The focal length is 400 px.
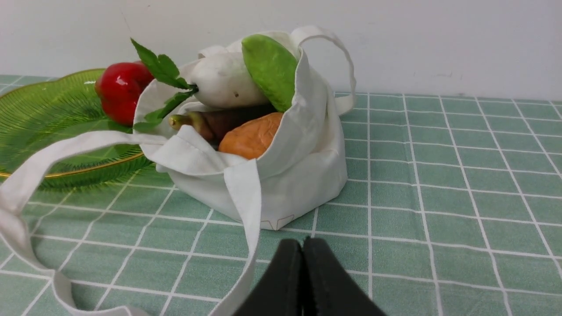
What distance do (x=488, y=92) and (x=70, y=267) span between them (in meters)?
0.57

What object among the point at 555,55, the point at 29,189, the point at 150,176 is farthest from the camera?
the point at 555,55

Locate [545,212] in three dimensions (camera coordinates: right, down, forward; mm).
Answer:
(255, 49, 387)

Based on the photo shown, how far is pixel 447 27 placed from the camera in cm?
52.2

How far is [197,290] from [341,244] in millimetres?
126

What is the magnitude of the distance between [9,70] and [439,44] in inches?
25.35

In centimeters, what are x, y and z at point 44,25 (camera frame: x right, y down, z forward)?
(-33.7, -19.5, 56.7)

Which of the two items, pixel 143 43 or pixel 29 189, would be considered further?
pixel 143 43

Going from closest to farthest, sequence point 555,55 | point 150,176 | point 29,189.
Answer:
point 29,189
point 150,176
point 555,55

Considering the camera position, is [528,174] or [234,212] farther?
[528,174]

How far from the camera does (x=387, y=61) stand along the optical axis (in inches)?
22.07

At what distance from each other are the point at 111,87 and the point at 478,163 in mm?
411

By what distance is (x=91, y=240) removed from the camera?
33.7 cm

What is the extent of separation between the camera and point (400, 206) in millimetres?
388

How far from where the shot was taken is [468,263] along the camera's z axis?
13.05 inches

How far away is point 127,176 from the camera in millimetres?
409

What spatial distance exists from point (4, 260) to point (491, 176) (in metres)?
0.47

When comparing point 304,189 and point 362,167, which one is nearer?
point 304,189

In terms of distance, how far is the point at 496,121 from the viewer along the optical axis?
1.742 feet

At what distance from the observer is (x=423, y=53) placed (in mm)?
548

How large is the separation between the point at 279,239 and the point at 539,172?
1.009ft

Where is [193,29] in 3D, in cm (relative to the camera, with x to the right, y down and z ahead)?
(-12.1, -18.4, 55.1)

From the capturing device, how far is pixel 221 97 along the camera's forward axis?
0.39 metres
